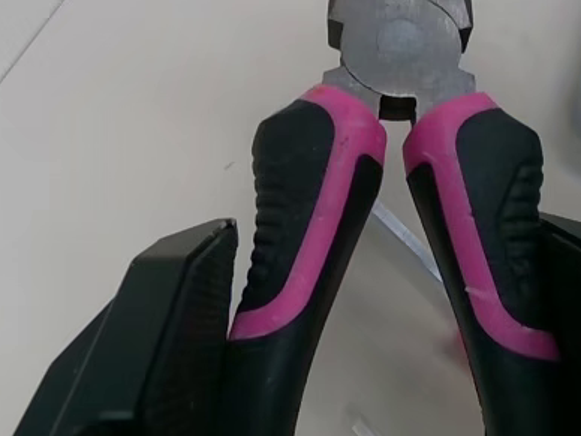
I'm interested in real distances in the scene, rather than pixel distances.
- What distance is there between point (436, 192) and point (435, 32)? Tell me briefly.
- Around 3.9 centimeters, point to point.
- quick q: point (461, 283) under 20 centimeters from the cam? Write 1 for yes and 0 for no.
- 1
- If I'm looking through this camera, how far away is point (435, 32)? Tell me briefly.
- Around 11.1 centimeters.
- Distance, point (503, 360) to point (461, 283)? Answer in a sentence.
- I get 1.2 centimeters.
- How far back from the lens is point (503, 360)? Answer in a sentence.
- Its depth is about 7.7 centimeters.
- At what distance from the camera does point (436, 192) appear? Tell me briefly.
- About 9.0 centimeters from the camera.
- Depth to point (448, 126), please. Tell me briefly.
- Somewhere near 9.5 centimeters.
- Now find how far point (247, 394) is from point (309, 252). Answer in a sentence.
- They're about 2.1 centimeters apart.
